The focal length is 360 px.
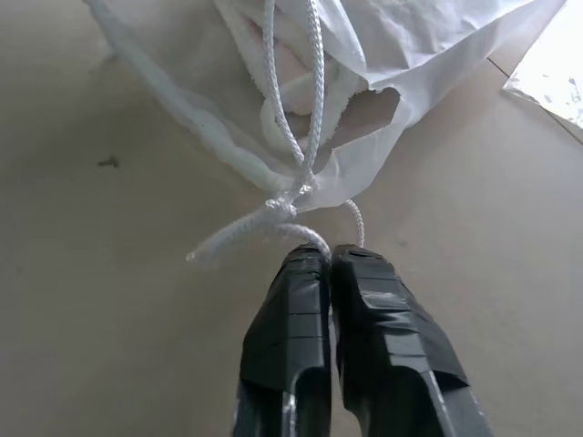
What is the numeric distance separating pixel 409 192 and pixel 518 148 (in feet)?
0.233

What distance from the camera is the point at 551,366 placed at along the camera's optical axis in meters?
0.125

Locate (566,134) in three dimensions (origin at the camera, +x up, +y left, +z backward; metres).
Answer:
(0.044, -0.144, -0.183)

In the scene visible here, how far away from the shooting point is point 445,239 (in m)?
0.142

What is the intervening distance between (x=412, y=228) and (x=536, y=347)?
0.060 metres

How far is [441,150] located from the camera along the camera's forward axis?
16.3 centimetres

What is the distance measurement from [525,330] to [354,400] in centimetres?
9.8

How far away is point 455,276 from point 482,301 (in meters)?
0.013

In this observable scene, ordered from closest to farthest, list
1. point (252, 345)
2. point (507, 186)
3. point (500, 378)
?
point (252, 345) < point (500, 378) < point (507, 186)

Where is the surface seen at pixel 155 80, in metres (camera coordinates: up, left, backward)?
(0.058, 0.056, -0.150)

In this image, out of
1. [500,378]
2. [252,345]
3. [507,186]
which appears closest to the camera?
[252,345]

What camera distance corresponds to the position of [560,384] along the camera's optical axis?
122 millimetres

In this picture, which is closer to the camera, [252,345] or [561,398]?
[252,345]

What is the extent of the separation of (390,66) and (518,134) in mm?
93

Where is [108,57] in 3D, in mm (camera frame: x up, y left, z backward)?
(75, 83, -165)

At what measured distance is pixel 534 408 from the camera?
0.383 feet

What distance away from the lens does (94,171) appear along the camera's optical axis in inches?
5.39

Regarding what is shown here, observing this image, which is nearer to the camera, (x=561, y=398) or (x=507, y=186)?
(x=561, y=398)

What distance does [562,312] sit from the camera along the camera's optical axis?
136 mm

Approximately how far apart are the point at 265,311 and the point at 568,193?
17.0cm

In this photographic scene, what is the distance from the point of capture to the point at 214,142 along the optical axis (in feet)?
0.446

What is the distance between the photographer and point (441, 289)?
0.132m
